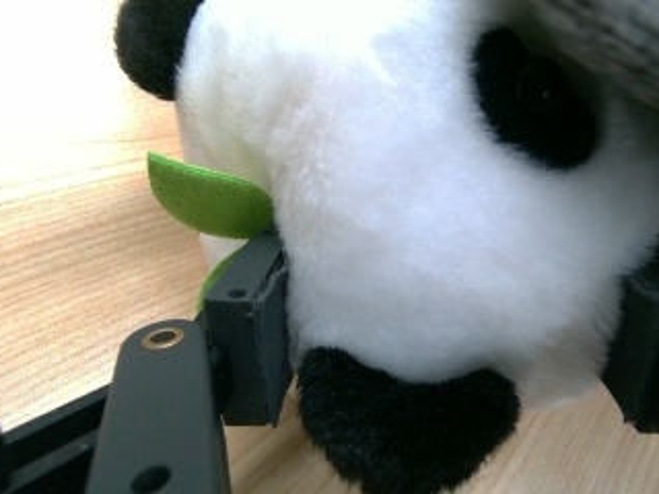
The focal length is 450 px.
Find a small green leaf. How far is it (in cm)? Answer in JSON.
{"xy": [217, 202], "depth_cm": 8.7}
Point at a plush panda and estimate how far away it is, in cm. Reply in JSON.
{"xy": [474, 180], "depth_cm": 7.6}
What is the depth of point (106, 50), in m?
0.172
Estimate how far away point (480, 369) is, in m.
0.084
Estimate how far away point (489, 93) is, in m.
0.075
